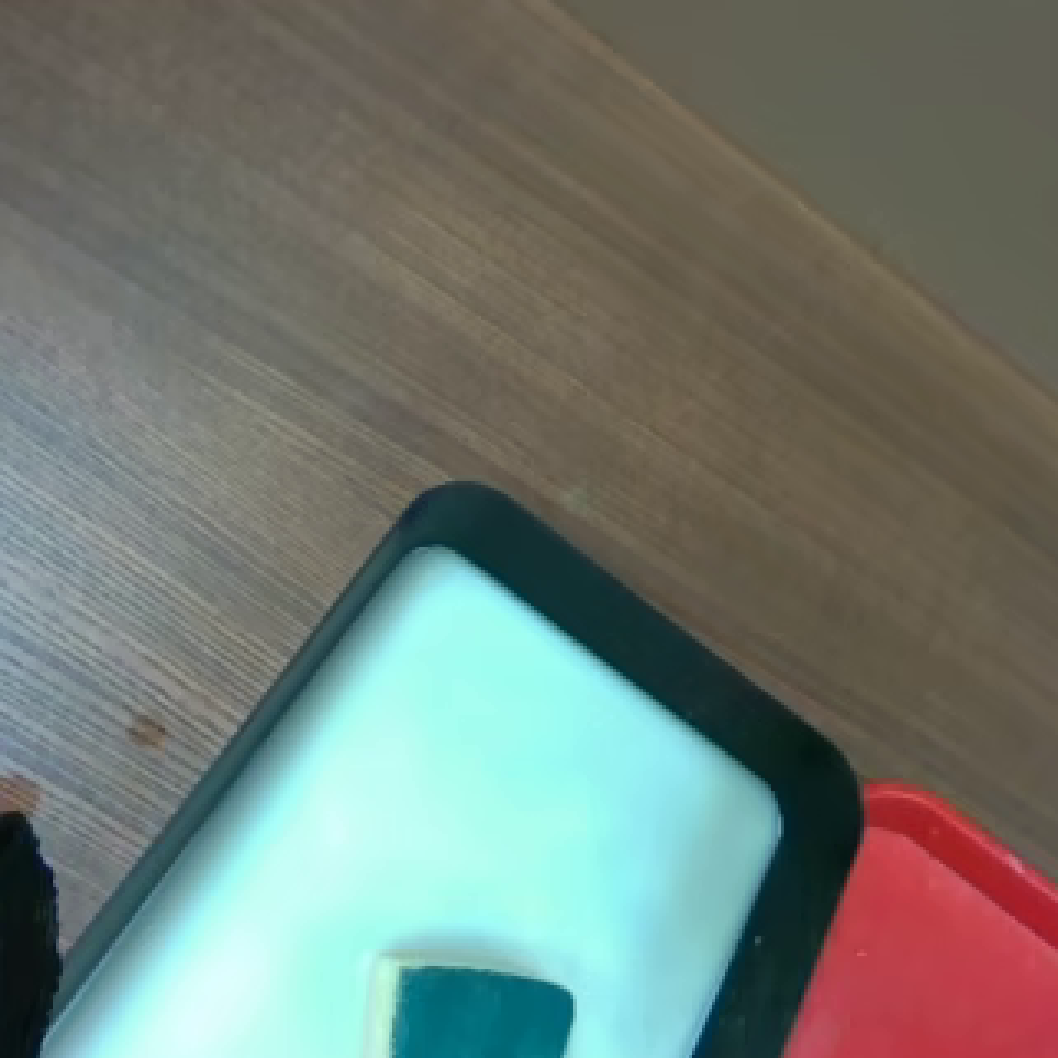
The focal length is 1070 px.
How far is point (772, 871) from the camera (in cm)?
37.5
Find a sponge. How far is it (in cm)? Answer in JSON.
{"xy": [472, 1026], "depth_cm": 29.1}
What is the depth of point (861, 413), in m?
0.494
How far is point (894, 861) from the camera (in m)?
0.402
